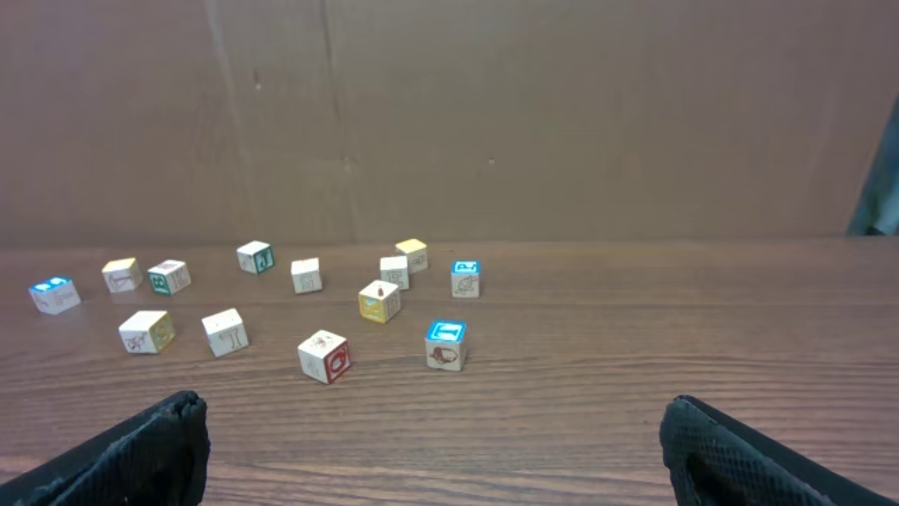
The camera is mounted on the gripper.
> With x increasing rightward, is the step dx from the pale cube at (x=222, y=325) to the image centre positive?
yes
> Would packing the pale cube at (x=222, y=325) away shrink the tally of items left of the gripper in the camera's view?
yes
> Suppose someone nudged the wooden cube at (x=323, y=352) farther from the gripper. In the camera's view, would it shift left or right?
left
